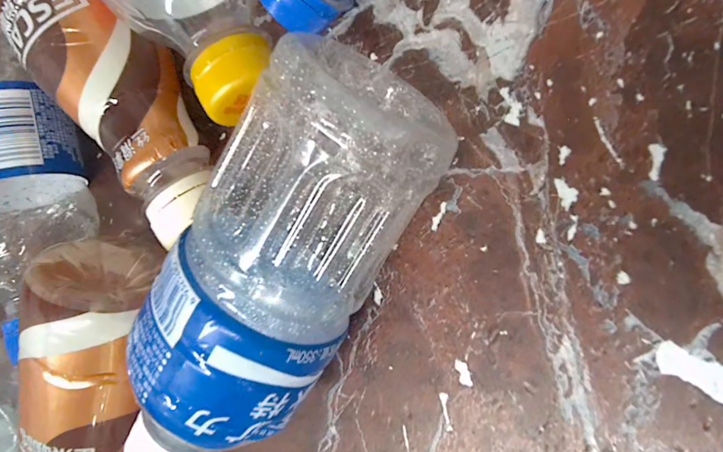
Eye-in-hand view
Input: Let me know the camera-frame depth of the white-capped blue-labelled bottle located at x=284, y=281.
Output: 6.9 in
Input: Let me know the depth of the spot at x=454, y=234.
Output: 8.2 in
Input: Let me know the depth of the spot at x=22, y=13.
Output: 9.4 in
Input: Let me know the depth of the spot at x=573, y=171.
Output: 7.2 in
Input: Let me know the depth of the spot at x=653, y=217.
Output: 6.7 in
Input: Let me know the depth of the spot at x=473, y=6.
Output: 7.8 in
